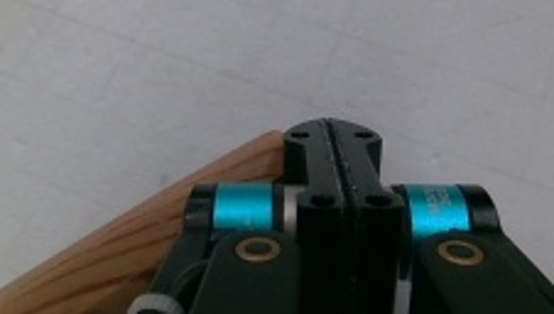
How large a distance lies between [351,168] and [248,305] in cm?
3.3

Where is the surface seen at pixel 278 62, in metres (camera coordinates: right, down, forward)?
(0.000, -0.022, 0.126)

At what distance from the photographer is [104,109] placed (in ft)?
0.408

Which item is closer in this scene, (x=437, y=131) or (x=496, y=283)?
(x=496, y=283)

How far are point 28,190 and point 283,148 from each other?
0.197 feet

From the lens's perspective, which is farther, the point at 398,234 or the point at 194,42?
the point at 194,42

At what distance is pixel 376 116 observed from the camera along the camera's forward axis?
0.120 m

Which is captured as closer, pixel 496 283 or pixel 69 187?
pixel 496 283

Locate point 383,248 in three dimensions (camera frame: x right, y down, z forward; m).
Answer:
(0.015, 0.013, 0.077)

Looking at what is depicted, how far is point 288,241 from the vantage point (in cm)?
7.2

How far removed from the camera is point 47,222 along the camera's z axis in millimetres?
116

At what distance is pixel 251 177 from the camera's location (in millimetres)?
98

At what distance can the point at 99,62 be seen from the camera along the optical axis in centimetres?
12.9

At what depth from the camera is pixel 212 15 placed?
13.2cm

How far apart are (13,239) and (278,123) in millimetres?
63

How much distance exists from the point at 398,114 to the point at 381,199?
46mm

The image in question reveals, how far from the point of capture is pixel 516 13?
5.01 inches

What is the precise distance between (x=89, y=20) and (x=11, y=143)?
36mm

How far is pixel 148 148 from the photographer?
0.394 ft

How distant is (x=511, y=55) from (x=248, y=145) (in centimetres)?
6.5

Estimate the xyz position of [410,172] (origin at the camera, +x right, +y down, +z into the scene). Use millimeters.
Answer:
(29, 3, 115)
